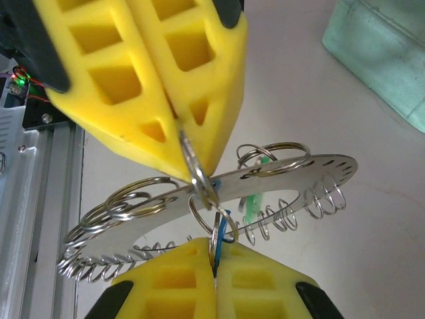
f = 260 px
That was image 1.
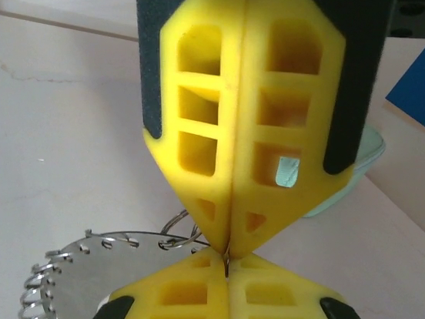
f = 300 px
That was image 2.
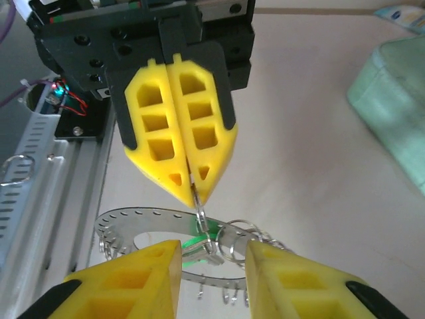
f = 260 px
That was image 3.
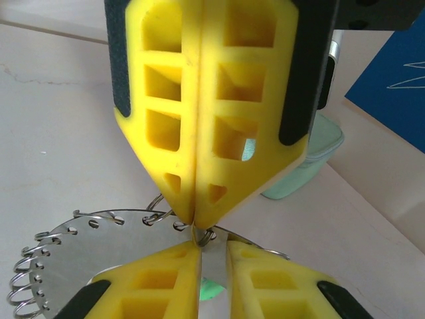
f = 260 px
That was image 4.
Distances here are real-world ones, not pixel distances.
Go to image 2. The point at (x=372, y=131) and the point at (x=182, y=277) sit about 20.2 inches from each other.
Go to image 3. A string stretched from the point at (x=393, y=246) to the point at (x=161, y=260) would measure 13.5 inches.
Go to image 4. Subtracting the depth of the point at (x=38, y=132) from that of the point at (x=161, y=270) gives -9.7 inches.
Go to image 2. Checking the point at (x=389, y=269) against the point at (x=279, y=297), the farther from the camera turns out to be the point at (x=389, y=269).
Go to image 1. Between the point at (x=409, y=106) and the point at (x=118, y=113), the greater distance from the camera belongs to the point at (x=409, y=106).
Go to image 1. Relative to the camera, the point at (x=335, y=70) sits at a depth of 15.9 inches.
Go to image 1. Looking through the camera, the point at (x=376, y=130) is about 13.5 inches away.
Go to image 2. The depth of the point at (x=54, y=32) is 21.1 inches.
